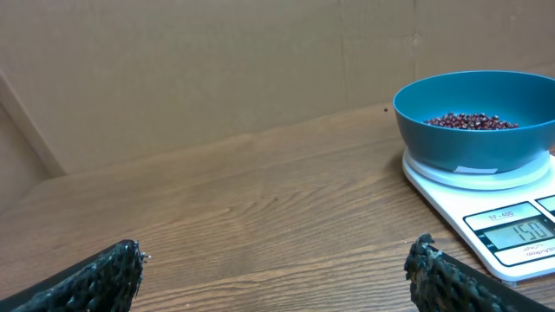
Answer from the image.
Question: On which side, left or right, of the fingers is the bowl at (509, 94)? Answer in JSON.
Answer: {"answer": "right"}

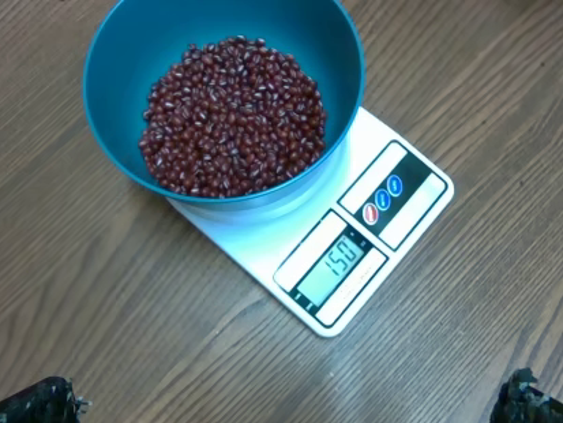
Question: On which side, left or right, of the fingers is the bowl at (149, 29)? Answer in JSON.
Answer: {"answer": "left"}

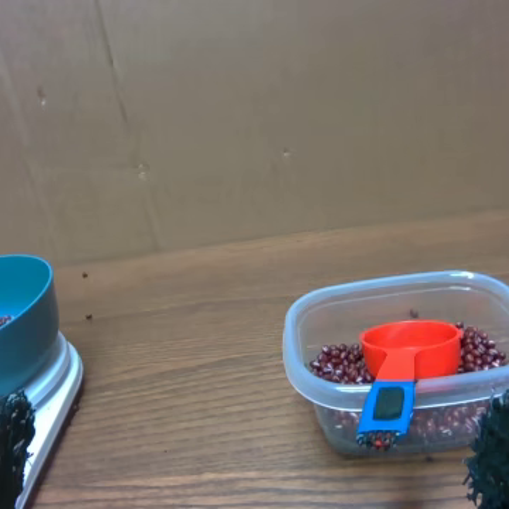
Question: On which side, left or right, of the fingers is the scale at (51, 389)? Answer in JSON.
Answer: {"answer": "left"}

